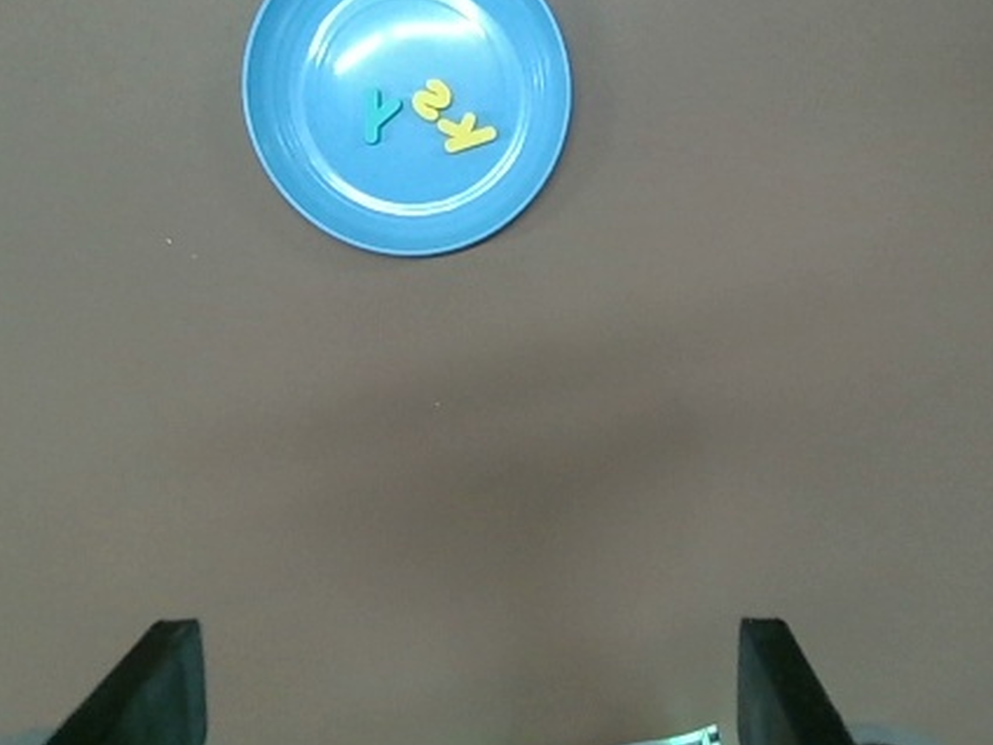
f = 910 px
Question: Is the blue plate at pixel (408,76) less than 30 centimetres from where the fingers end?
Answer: no

